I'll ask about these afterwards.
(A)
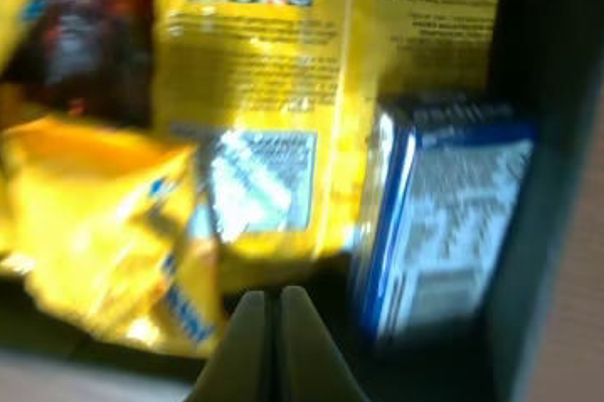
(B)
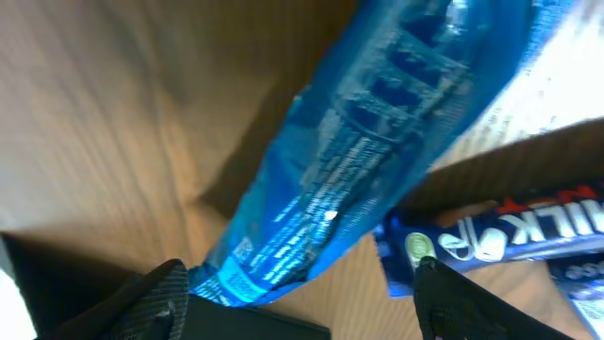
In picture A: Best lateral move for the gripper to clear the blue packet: left.
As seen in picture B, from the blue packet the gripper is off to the left.
